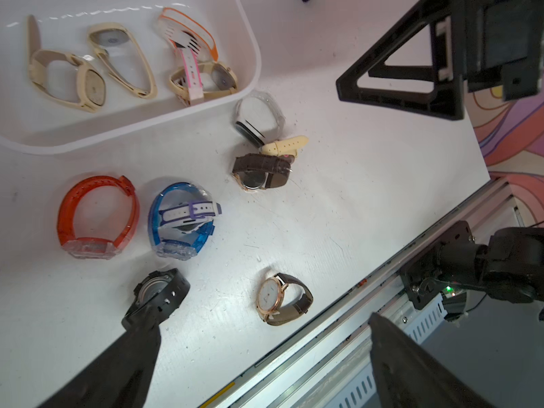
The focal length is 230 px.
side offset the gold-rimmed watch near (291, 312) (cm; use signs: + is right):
4
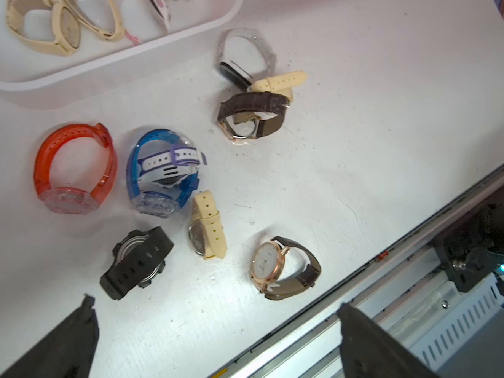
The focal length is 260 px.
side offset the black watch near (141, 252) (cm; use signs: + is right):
-5
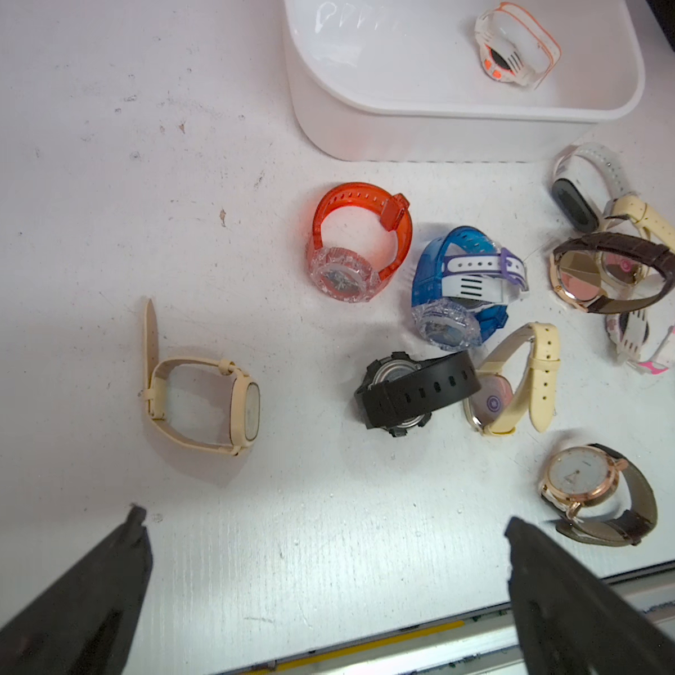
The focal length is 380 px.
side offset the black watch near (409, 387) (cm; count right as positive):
4
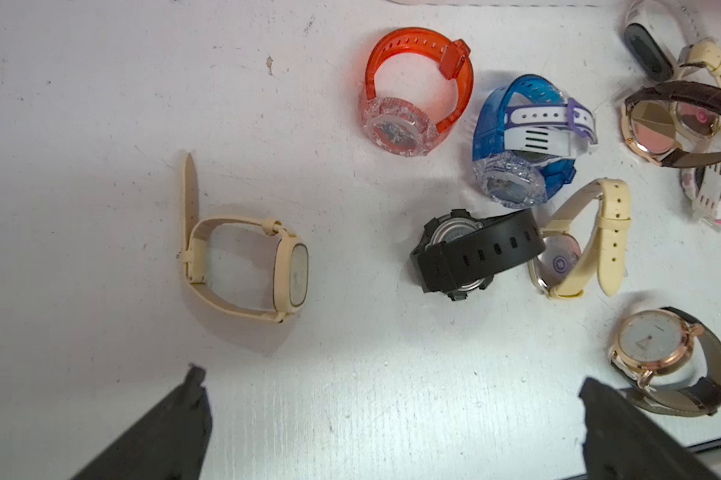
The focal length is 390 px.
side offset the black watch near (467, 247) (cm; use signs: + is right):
4
